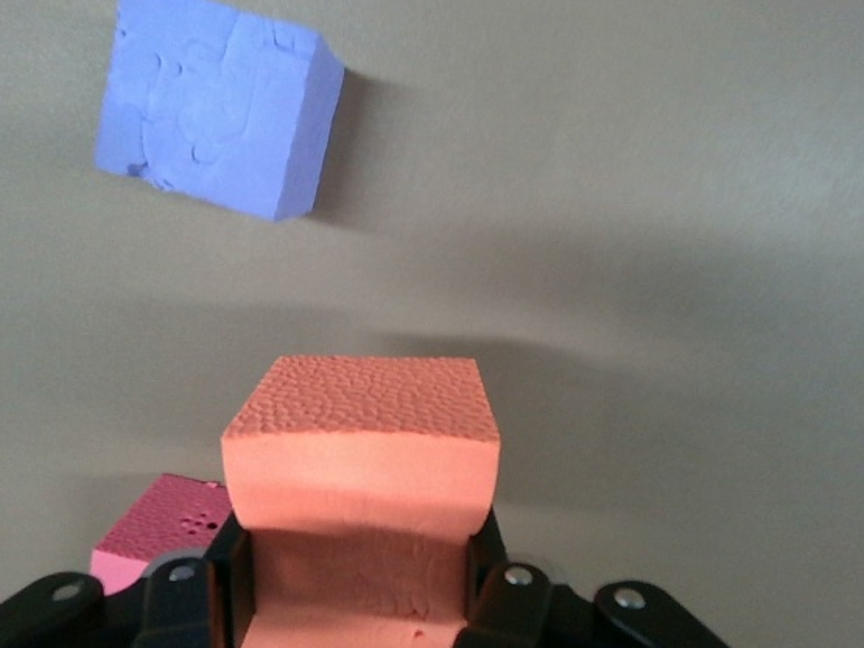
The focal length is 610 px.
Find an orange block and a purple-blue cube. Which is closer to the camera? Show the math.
Orange block: pixel (361, 458), depth ≈ 13.3 cm
Purple-blue cube: pixel (223, 92), depth ≈ 18.4 cm
Comparison: 13.3 < 18.4
Answer: orange block
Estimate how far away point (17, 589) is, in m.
0.302
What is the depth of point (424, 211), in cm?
24.5
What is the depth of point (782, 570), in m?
0.273
